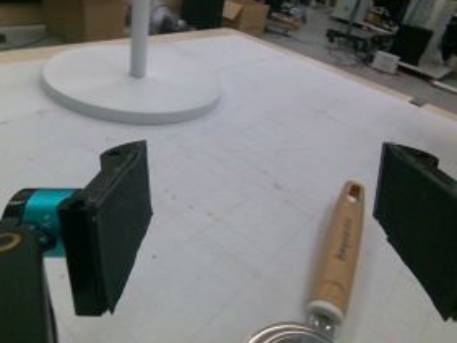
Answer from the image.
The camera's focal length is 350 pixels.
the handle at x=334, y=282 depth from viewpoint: 204 millimeters.
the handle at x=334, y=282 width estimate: 21 millimeters.
